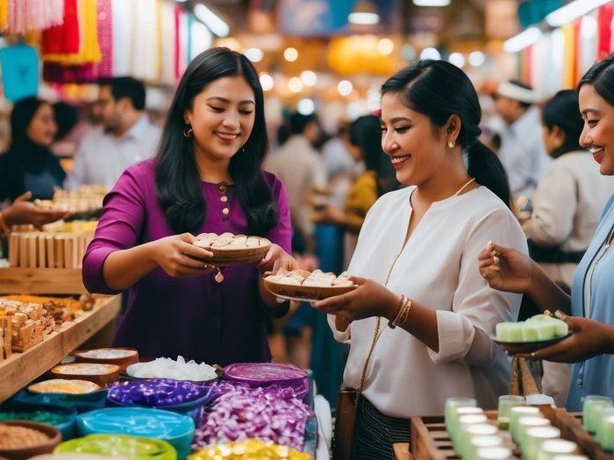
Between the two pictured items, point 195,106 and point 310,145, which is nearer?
point 195,106

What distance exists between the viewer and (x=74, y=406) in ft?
9.43

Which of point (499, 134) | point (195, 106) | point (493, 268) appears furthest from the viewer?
point (499, 134)

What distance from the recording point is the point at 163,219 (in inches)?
135

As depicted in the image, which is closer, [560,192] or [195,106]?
[195,106]

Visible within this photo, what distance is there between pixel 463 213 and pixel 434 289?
25 cm

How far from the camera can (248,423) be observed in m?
2.92

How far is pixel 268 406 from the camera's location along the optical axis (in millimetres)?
3054

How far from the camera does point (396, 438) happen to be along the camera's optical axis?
118 inches

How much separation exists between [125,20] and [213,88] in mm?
3707

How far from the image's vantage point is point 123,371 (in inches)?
130

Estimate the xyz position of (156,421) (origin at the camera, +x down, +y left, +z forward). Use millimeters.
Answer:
(534, 420, 2756)

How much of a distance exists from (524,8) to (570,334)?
366 inches

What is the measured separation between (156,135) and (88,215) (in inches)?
116

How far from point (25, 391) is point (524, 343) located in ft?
4.90

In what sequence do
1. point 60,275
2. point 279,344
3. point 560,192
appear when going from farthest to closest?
point 279,344 → point 560,192 → point 60,275

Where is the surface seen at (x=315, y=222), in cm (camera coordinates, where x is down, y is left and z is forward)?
(-6, -7, 809)

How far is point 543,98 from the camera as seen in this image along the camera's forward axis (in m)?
10.5

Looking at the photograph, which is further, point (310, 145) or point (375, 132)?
point (310, 145)

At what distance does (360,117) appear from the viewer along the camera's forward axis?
23.8 ft

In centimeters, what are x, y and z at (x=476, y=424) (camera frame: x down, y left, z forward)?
(49, -43, 248)

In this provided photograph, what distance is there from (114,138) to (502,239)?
594 cm

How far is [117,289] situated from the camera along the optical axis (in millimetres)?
3293
